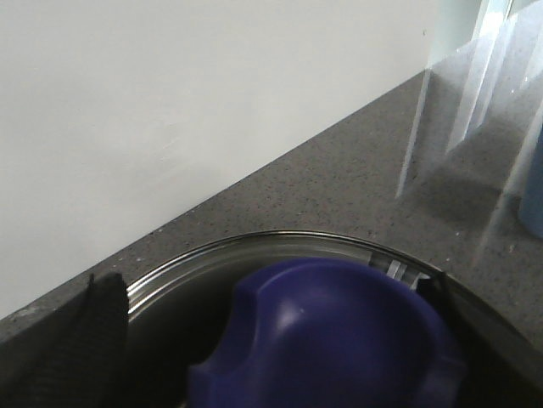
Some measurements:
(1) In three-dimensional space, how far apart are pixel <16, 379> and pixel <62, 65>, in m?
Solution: That's roughly 0.258 m.
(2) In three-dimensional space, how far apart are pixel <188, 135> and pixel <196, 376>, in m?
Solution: That's roughly 0.312 m.
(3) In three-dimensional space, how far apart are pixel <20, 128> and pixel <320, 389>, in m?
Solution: That's roughly 0.264 m.
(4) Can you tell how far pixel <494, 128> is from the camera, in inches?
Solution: Roughly 22.0 in.
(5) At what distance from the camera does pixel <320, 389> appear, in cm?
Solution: Estimated at 9.4 cm.
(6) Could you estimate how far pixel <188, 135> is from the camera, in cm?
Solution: 38.3 cm.
